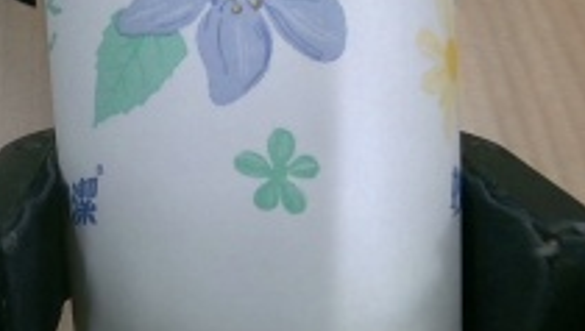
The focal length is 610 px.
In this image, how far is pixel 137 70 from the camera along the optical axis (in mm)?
70

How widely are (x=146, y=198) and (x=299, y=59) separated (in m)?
0.024

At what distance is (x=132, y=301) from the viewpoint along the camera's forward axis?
7.3cm

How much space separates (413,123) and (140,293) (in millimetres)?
39

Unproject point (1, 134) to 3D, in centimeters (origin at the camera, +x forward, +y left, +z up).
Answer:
(17.3, 8.8, 0.9)

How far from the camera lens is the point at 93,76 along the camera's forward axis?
72 millimetres

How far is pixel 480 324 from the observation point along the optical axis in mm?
86

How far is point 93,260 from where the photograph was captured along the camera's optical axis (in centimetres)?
7.6

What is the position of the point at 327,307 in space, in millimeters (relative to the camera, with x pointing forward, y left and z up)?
(72, -4, -16)

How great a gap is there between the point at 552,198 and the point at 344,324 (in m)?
0.030

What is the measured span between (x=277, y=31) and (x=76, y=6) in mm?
26

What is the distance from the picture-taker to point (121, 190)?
0.239 ft

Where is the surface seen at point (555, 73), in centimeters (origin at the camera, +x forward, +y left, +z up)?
(19.1, -7.6, 2.7)

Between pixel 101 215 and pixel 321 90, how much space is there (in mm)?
31

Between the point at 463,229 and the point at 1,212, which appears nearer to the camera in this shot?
the point at 1,212

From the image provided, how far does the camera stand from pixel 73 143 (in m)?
0.076

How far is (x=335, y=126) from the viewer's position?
0.071 m

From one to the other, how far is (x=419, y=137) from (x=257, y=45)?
0.023 metres

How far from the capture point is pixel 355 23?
0.071m
